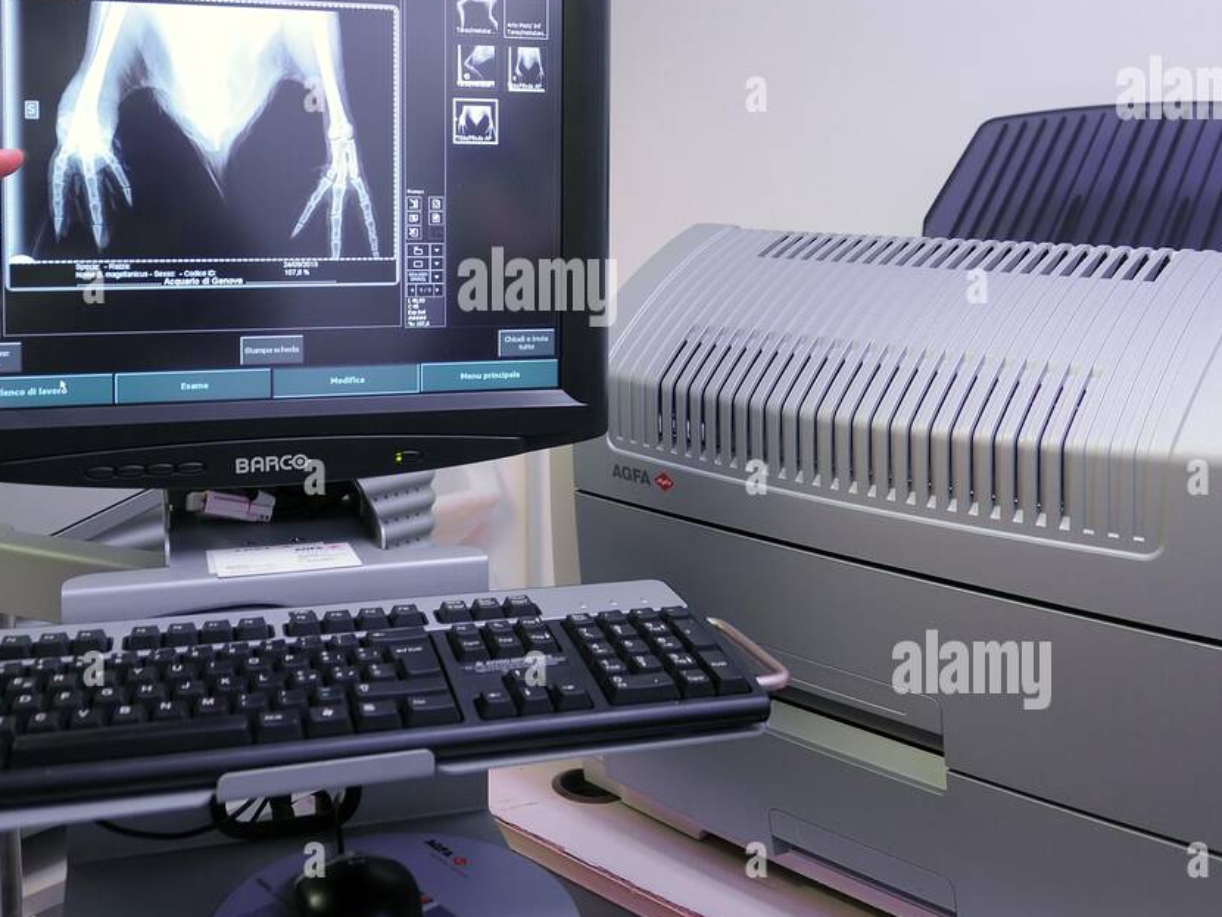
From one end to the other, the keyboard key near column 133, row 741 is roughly 12 cm.
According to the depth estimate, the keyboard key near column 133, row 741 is 81 cm from the camera.
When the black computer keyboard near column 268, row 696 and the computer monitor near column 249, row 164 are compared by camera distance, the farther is the computer monitor.
